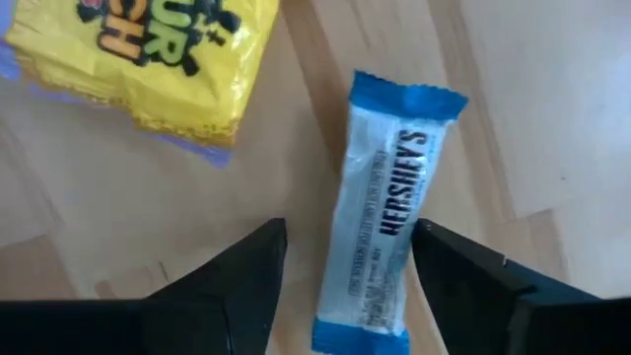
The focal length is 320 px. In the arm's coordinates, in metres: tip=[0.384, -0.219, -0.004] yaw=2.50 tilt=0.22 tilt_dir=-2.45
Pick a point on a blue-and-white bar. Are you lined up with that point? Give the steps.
Blue-and-white bar: at (384, 206)
Where the gripper would land: (352, 232)
Gap right in the picture ≈ 0.007 m
Gap up in the picture ≈ 0.011 m
Picture right, in the arm's axes = (cos(yaw), sin(yaw)) = (cos(2.50), sin(2.50)) = (-0.801, 0.598)
Picture up, in the arm's axes = (-sin(yaw), cos(yaw)) = (-0.598, -0.801)
Move = gap right * picture right + gap up * picture up = 0.007 * (-0.801, 0.598) + 0.011 * (-0.598, -0.801) = (-0.012, -0.005) m
Target = tip + move = (0.384, -0.219) + (-0.012, -0.005) = (0.372, -0.224) m
Distance to move = sqrt((-0.012)^2 + (-0.005)^2) = 0.013 m
Lined up (within 0.02 m)? 0.013 < 0.02, so yes
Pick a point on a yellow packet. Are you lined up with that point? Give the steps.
Yellow packet: at (148, 54)
Where the gripper would land: (352, 232)
Gap right in the picture ≈ -0.054 m
Gap up in the picture ≈ 0.052 m
Picture right, in the arm's axes = (cos(yaw), sin(yaw)) = (cos(2.50), sin(2.50)) = (-0.801, 0.598)
Picture up, in the arm's axes = (-sin(yaw), cos(yaw)) = (-0.598, -0.801)
Move = gap right * picture right + gap up * picture up = -0.054 * (-0.801, 0.598) + 0.052 * (-0.598, -0.801) = (0.012, -0.074) m
Target = tip + move = (0.384, -0.219) + (0.012, -0.074) = (0.396, -0.293) m
Distance to move = sqrt(0.012^2 + (-0.074)^2) = 0.075 m
Lined up (within 0.02 m)? 0.075 >= 0.02, so no
